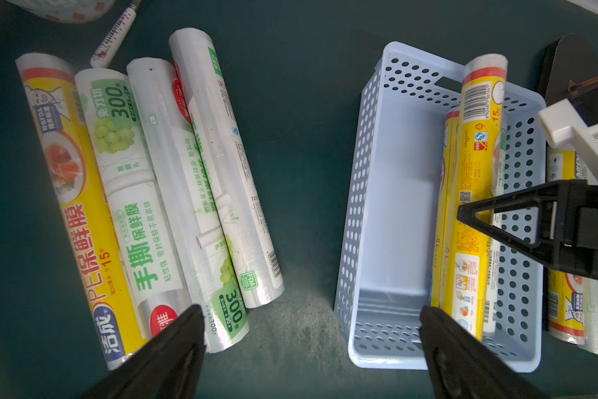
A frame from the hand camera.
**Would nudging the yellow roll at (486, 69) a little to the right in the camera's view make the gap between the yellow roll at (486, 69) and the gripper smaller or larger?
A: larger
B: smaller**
A

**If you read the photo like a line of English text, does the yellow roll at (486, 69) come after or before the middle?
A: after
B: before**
A

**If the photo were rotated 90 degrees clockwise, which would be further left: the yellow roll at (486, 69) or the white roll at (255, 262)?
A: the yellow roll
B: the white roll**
B

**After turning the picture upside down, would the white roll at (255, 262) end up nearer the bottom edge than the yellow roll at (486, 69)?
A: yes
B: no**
B

